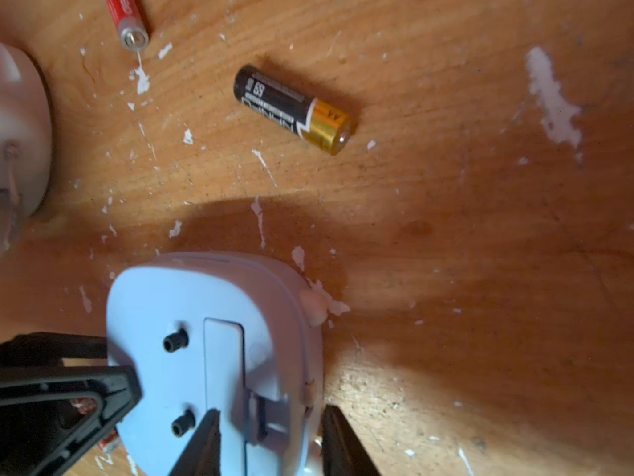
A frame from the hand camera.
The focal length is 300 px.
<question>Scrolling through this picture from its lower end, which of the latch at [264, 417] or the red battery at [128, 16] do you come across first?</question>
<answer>the latch</answer>
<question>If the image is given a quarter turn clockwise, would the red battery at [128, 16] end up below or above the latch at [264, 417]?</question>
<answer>above</answer>
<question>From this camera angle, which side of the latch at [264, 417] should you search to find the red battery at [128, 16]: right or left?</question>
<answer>left</answer>
